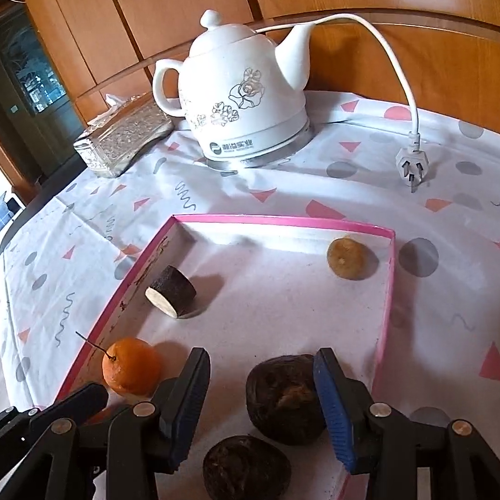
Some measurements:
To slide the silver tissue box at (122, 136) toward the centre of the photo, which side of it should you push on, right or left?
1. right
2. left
2.
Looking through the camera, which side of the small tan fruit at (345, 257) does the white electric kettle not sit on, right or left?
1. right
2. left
1.
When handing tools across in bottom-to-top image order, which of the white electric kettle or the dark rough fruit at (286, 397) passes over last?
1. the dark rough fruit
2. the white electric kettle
2.
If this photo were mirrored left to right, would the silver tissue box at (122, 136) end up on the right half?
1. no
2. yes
2.
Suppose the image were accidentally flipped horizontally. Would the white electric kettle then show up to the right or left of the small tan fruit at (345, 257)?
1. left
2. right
2.
